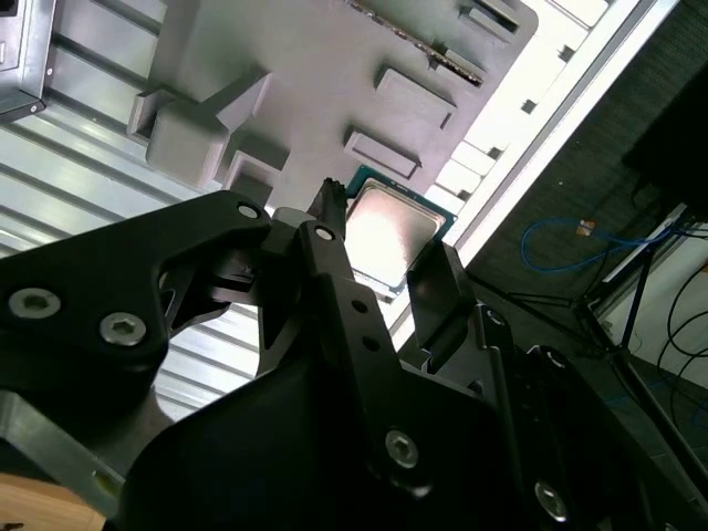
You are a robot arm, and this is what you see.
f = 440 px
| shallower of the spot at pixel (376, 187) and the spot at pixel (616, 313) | The spot at pixel (376, 187) |
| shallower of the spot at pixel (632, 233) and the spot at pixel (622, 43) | The spot at pixel (622, 43) |
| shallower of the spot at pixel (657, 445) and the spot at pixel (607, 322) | The spot at pixel (607, 322) |
